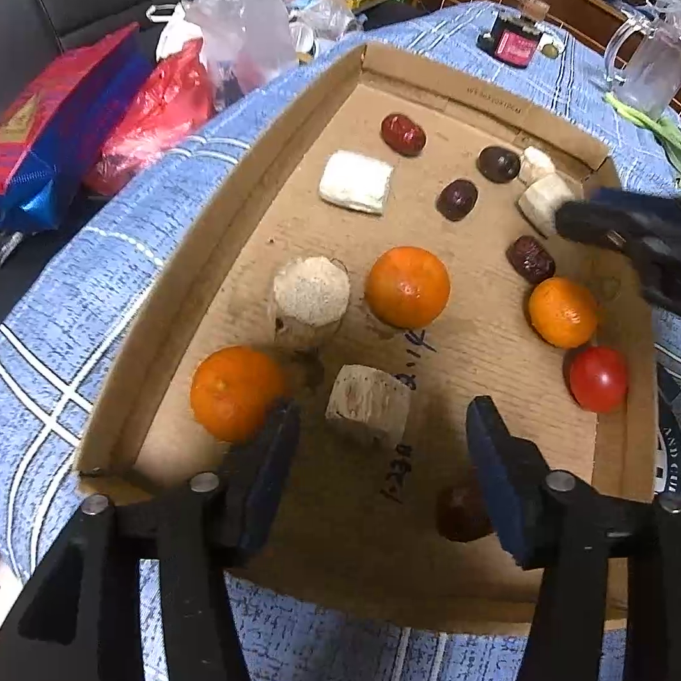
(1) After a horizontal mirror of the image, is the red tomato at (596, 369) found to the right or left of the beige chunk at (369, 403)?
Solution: Left.
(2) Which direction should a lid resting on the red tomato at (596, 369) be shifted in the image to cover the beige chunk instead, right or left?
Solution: Left.
